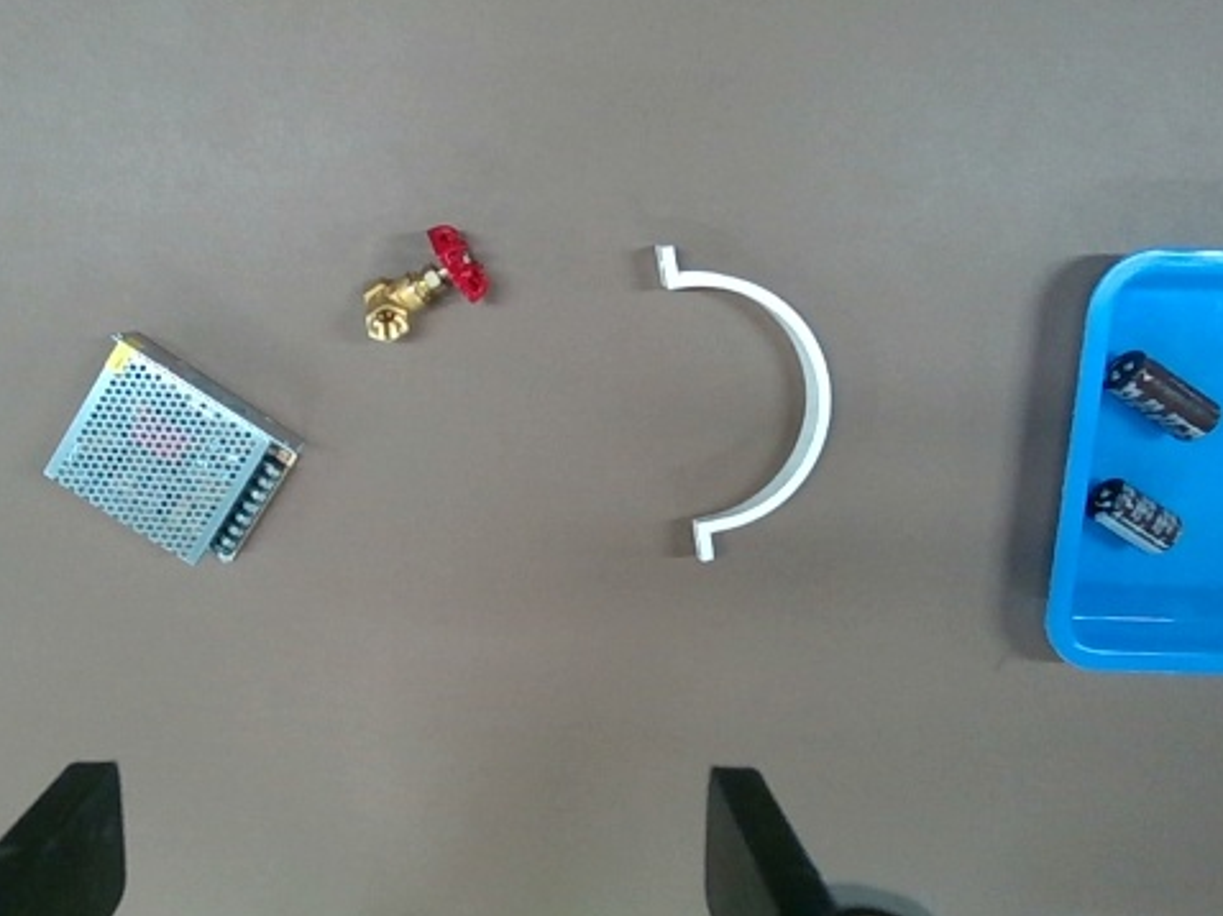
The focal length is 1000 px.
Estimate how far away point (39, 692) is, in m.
0.676
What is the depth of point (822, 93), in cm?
59.3
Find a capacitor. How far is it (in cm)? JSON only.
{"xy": [1137, 377], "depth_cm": 59.6}
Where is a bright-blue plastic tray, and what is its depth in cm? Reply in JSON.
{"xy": [1198, 607], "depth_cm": 64.6}
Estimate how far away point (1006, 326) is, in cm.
61.7
